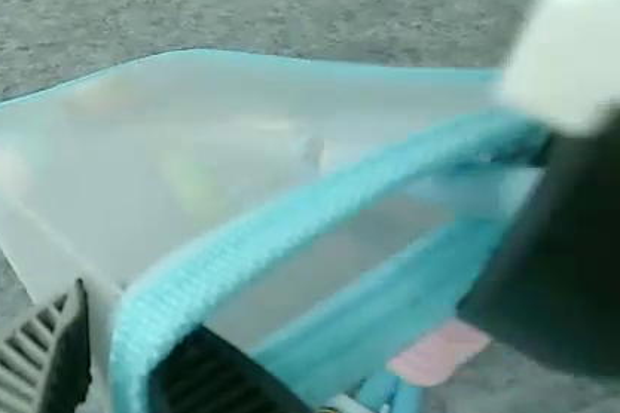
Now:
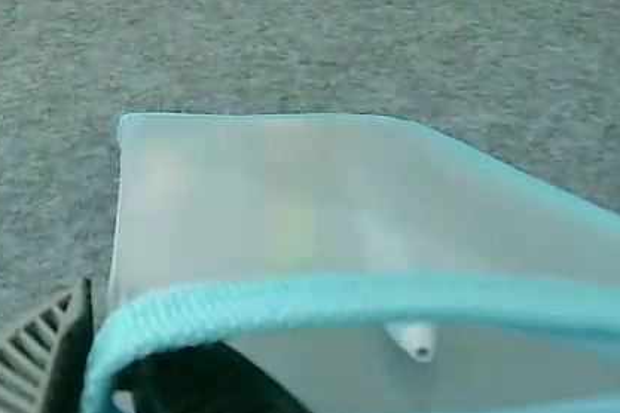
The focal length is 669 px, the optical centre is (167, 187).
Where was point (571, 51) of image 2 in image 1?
out of view
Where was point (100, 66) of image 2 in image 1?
out of view
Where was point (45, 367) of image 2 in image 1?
on the gripper
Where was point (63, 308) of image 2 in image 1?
on the gripper
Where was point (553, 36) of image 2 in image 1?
out of view
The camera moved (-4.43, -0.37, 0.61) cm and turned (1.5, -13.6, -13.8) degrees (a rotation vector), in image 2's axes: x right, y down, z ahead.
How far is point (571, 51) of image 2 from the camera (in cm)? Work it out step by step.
Same point in image 1: out of view, so can't triangulate
Depth ~ 33.8 cm
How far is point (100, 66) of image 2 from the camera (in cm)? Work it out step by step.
Same point in image 1: out of view, so can't triangulate
Depth ~ 36.8 cm
